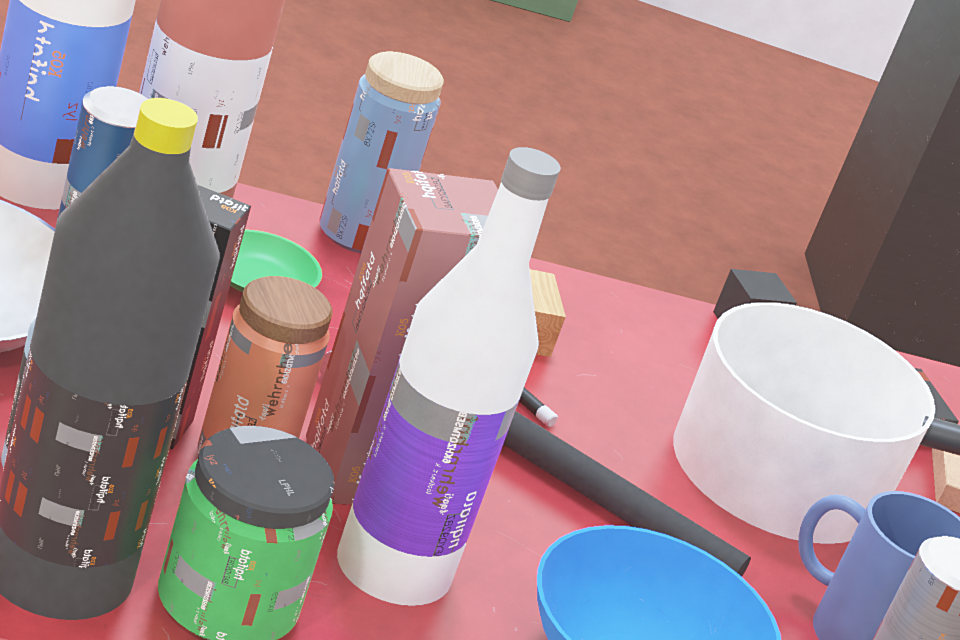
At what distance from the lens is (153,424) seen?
1.121 metres

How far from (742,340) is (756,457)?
139 millimetres

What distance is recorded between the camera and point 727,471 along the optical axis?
1.460 metres

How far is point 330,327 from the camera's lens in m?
1.522

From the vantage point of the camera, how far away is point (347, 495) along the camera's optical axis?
4.398 feet

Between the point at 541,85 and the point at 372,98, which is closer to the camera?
the point at 372,98

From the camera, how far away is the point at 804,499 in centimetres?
144.5

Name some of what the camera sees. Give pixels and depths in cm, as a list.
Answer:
- bottle (106, 375): 108.8 cm

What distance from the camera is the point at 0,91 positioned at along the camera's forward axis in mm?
1511

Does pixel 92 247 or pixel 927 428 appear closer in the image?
pixel 92 247

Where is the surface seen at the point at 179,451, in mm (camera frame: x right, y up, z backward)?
(-197, -86, -1342)

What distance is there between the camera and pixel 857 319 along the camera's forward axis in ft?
11.507

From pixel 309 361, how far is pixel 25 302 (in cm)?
25.0

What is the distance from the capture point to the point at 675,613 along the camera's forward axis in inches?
52.02

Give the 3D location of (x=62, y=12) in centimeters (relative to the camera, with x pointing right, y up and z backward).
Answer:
(-29.7, 21.9, -145.9)

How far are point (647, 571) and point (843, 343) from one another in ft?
1.066

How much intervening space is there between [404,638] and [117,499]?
21.3cm

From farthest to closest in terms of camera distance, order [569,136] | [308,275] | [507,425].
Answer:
[569,136] → [308,275] → [507,425]
